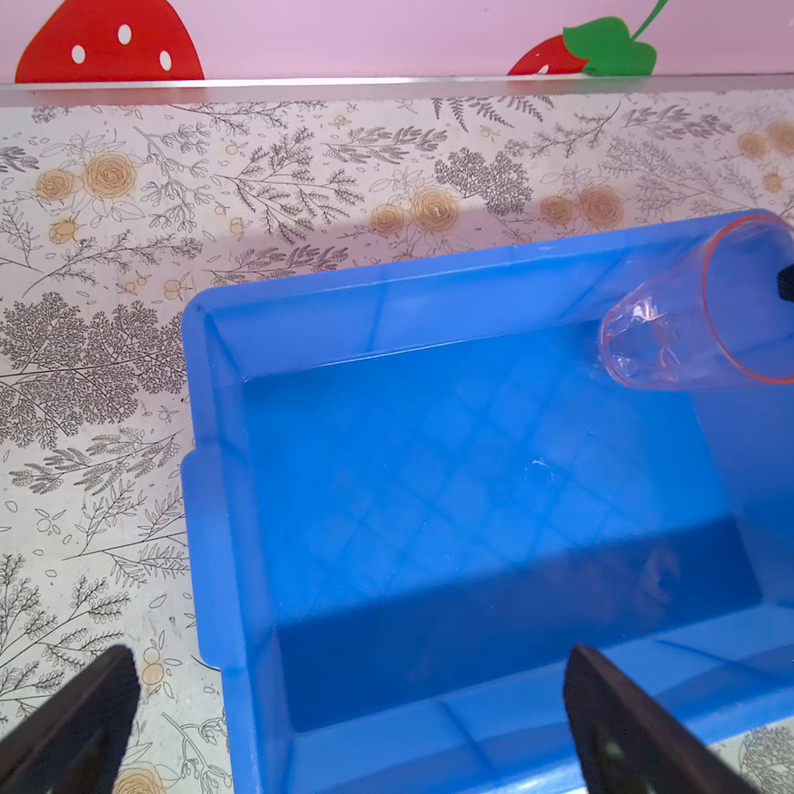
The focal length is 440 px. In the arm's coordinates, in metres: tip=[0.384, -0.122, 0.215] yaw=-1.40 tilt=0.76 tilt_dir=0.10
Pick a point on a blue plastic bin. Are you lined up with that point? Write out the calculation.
Blue plastic bin: at (493, 481)
Going straight down, the gripper lands at: (328, 597)
Offset right in the picture: about 0.114 m
Offset up in the picture: about 0.070 m
Picture right, in the arm's axes = (cos(yaw), sin(yaw)) = (cos(-1.40), sin(-1.40)) = (0.170, -0.985)
Picture up, in the arm's axes = (-sin(yaw), cos(yaw)) = (0.985, 0.170)
Move = offset right * picture right + offset up * picture up = 0.114 * (0.170, -0.985) + 0.070 * (0.985, 0.170) = (0.088, -0.100) m
Goal = tip + move = (0.384, -0.122) + (0.088, -0.100) = (0.472, -0.222) m
Distance to move = sqrt(0.088^2 + (-0.100)^2) = 0.133 m
Lined up (within 0.02 m)? 0.133 >= 0.02, so no
